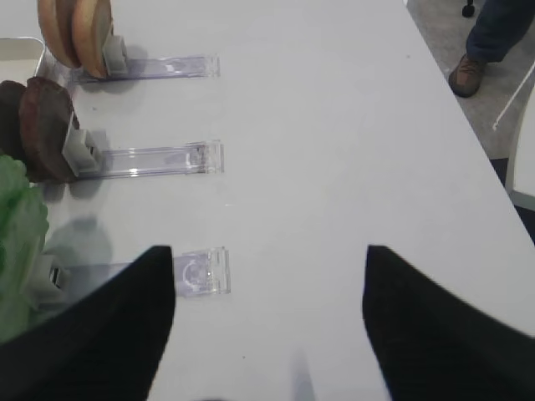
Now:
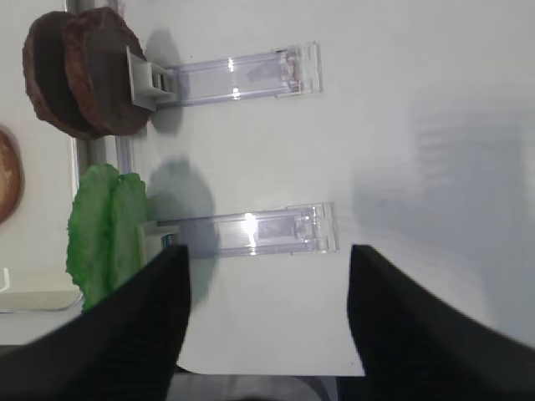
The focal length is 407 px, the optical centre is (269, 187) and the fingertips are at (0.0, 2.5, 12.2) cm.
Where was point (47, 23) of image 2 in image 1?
[6, 88]
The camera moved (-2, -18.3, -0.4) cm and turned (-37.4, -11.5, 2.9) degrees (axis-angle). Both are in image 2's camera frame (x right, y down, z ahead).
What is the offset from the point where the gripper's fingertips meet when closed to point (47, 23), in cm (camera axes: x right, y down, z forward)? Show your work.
Match in image 1: (6, 88)
Lens distortion: small
With the camera's turn undone = (6, 88) rotated by (37.4, 11.5, -2.9) degrees = (7, -247)
Disparity in y = -247 - 23 = -270 px
Pixels from centre = -247 - 187 = -434 px
Depth = (focal length * move down - pixels from centre * move ahead) / disparity = (407 * (-18.3) - (-434) * (-0.4)) / (-270) = (-7448.1 - 173.6) / (-270) = -7621.7 / (-270) = 28.2 cm
Right of the camera ≈ -15.3 cm
Down from the camera ≈ -11.2 cm
From the fingertips = (right, down, depth) - fingertips = (-15.3, -11.2, 28.2) - (0.0, 2.5, 12.2) = (-15.3, -13.7, 16.0) cm
Between the fingers? no
